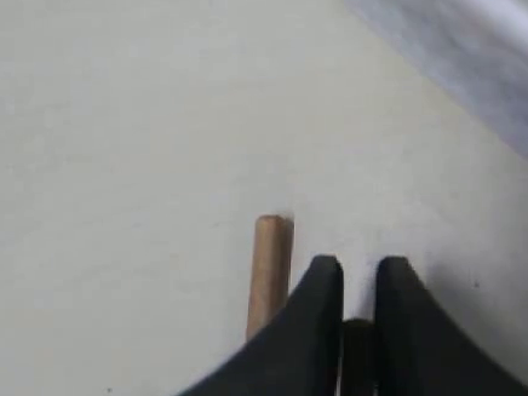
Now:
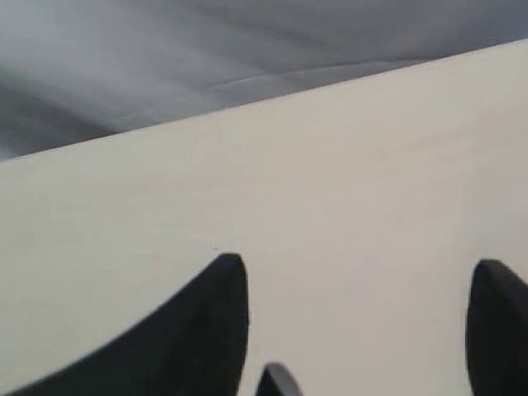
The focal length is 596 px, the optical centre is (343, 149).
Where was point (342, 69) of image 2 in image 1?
out of view
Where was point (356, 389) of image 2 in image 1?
out of view
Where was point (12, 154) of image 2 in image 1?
out of view
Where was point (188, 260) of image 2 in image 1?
out of view
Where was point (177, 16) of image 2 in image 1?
out of view
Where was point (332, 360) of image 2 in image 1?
out of view
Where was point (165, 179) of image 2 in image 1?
out of view
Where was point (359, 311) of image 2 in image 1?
out of view
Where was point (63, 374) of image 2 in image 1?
on the gripper
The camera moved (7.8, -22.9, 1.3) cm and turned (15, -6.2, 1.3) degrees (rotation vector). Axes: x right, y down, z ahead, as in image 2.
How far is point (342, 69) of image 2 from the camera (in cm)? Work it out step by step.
Match in image 1: out of view, so can't triangulate
Estimated depth ≈ 73.7 cm
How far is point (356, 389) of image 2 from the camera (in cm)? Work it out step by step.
Match in image 1: out of view, so can't triangulate
Estimated depth ≈ 21.3 cm
